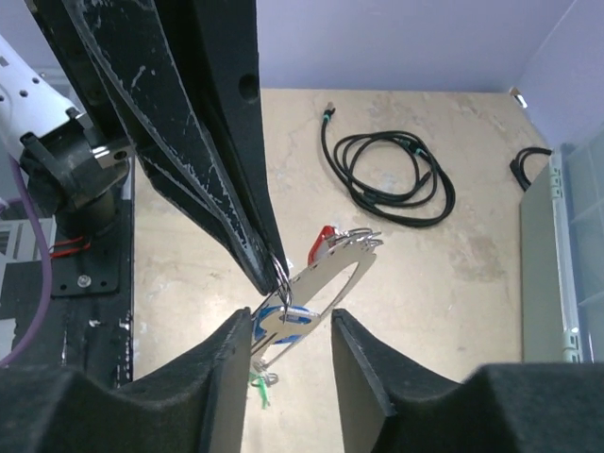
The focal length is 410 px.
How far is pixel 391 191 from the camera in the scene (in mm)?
611

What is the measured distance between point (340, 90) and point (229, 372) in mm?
716

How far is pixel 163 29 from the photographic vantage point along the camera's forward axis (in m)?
0.121

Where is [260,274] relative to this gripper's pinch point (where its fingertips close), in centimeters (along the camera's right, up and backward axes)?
(-1.3, 0.9, -1.8)

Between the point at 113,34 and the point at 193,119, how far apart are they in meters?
0.034

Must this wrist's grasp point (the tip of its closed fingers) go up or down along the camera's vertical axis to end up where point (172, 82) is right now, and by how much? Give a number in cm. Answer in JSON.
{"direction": "up", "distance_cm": 7.3}

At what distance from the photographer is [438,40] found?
727mm

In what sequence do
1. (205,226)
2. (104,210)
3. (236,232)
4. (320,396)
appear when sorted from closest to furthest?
(236,232), (205,226), (320,396), (104,210)

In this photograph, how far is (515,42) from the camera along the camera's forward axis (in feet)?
2.535

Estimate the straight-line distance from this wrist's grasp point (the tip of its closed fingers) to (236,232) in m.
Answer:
0.034

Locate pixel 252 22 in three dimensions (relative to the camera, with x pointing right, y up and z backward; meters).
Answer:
(-0.016, 0.064, -0.129)

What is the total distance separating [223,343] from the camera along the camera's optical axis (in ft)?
0.330

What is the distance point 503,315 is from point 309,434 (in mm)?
294

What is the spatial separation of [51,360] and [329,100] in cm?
55.4

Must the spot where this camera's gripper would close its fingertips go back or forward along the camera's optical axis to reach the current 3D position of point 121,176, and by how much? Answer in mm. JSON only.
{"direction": "forward", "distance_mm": 268}

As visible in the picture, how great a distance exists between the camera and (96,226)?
18.12 inches

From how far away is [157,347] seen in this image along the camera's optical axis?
1.399 feet

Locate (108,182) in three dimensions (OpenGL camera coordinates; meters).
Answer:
(-0.193, 0.043, -0.403)

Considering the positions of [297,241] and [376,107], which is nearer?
[297,241]

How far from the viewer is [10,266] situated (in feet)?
1.433

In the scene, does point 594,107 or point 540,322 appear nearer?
point 540,322

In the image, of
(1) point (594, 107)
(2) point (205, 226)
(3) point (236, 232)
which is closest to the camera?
(3) point (236, 232)

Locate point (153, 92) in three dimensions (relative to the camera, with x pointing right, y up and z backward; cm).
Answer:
(-4.6, 4.1, -12.6)

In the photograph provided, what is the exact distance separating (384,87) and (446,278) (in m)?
0.415

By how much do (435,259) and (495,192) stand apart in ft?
0.612

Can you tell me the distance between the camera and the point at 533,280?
1.695 feet

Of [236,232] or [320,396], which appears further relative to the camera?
[320,396]
